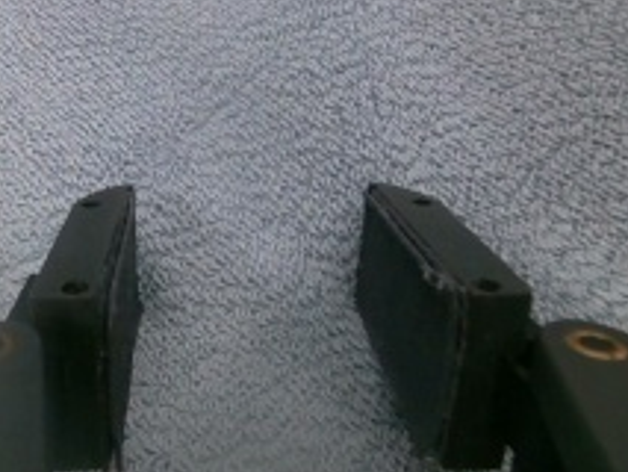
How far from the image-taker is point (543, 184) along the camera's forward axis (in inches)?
4.47

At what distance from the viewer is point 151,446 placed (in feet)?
0.309

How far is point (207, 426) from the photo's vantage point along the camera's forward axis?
9.6 cm

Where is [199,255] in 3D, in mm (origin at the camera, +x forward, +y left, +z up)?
(106, 19, -3)

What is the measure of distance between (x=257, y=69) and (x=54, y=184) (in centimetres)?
4.7

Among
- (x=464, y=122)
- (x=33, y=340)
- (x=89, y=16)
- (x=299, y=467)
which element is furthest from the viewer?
(x=89, y=16)

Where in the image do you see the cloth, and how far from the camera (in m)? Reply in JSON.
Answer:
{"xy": [16, 39], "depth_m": 0.141}

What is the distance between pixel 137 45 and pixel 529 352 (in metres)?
0.102

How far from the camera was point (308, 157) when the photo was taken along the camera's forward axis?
0.116 metres

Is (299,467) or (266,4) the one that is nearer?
(299,467)

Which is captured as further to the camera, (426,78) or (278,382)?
(426,78)

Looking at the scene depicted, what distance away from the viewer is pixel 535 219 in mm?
110

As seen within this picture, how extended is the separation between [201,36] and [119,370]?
0.083 m

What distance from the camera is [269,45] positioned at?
0.132m

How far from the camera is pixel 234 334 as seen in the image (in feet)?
0.328

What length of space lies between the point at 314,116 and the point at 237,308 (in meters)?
0.041

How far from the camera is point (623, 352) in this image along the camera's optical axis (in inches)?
2.84

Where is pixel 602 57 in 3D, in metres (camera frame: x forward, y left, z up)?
(0.125, -0.051, 0.032)
